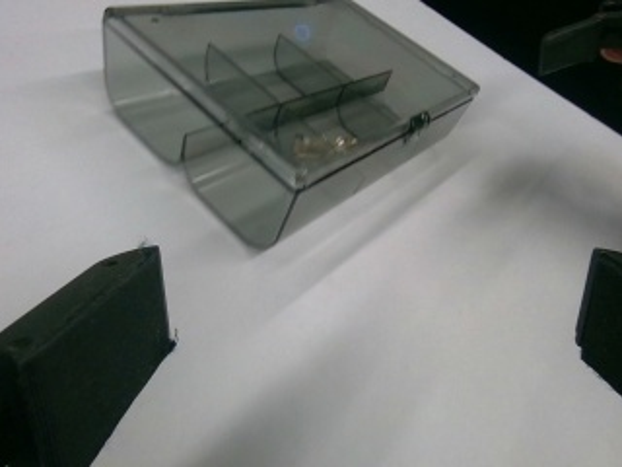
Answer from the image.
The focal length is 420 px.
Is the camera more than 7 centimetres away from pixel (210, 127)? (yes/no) yes
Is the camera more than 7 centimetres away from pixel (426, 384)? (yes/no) yes
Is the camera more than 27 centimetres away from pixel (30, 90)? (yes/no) no
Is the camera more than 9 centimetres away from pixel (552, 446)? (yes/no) yes
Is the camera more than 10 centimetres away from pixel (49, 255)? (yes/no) yes
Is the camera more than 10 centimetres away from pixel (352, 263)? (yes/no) yes
